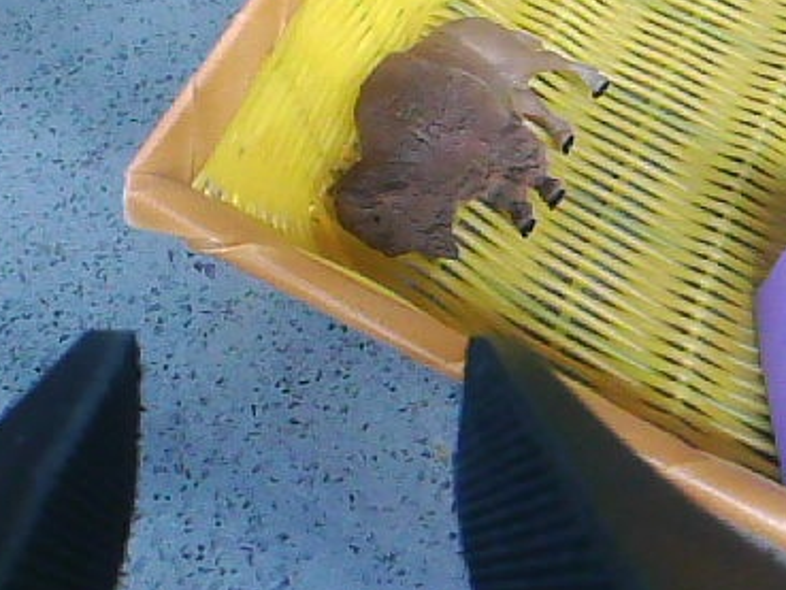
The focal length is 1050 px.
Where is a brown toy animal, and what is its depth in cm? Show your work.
Location: (444, 107)
Edges: (356, 102), (563, 187)
Size in the image = √((563 - 356)² + (187 - 102)²) = 224 px
Real size ≈ 6.2 cm
Depth = focal length · real size / size in the image = 1050 · 6.2 / 224 = 29.1 cm
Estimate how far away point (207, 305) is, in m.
0.297
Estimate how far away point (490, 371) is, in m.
0.098
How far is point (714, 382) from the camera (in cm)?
28.3
